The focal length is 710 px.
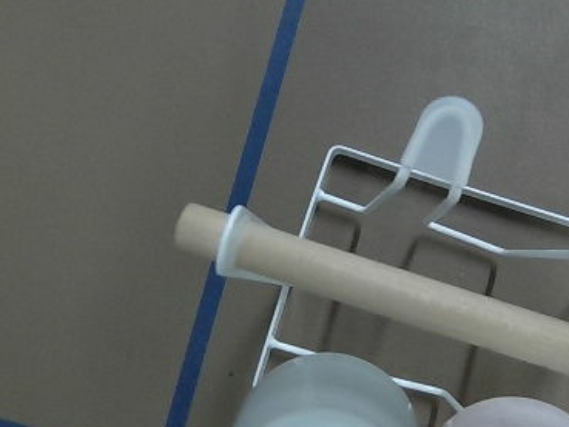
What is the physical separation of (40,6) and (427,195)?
229 millimetres

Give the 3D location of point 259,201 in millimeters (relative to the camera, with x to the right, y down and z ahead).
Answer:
(-12, -6, 374)

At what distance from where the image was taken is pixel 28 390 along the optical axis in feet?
1.231

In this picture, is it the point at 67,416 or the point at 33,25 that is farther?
the point at 33,25

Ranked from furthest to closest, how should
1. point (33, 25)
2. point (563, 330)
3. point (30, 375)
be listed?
point (33, 25) > point (30, 375) > point (563, 330)

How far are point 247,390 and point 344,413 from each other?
0.163 metres

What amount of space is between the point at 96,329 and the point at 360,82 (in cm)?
18.7

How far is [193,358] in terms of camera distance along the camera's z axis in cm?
36.7

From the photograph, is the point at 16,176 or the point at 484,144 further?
the point at 16,176

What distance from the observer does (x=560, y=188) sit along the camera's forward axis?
0.354 metres

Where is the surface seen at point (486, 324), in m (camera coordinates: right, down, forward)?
(0.054, 0.029, 0.184)

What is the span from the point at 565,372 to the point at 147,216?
0.248 metres

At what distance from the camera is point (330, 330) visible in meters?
0.358

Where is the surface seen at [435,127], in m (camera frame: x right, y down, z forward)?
(0.045, -0.026, 0.209)

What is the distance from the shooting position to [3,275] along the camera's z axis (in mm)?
386

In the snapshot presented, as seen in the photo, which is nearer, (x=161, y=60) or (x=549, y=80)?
(x=549, y=80)

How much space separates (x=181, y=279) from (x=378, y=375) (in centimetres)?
14.5

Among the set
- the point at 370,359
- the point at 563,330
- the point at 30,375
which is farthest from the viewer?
the point at 30,375

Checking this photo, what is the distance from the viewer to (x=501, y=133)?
0.362 meters

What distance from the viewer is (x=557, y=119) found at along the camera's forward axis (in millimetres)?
359

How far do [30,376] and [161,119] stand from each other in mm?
149

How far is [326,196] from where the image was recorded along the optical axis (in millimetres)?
360

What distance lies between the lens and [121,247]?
380mm
